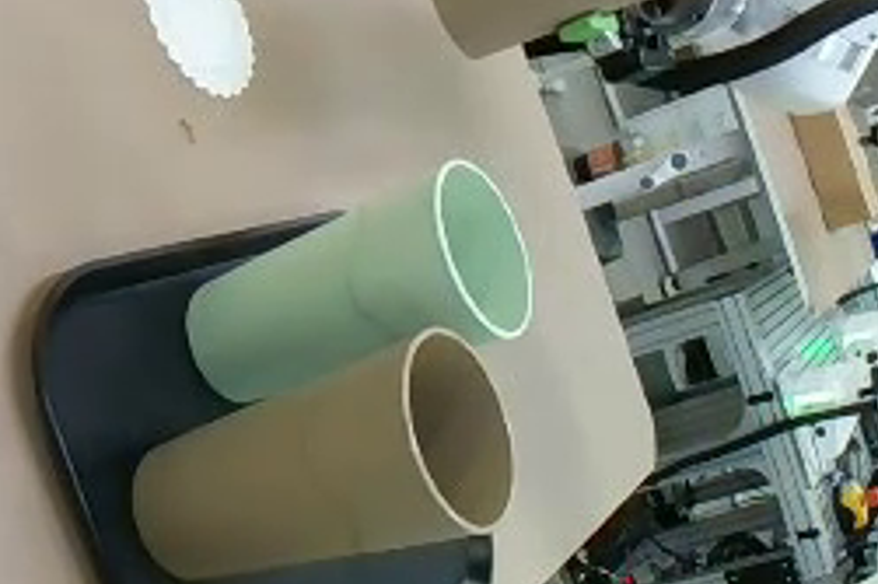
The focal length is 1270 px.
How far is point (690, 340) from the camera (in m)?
2.99
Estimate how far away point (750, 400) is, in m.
2.78
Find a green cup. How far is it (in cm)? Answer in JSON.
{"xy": [425, 260], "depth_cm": 55.6}
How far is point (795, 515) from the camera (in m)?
2.60
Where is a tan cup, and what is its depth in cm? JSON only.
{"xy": [386, 456], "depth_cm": 48.7}
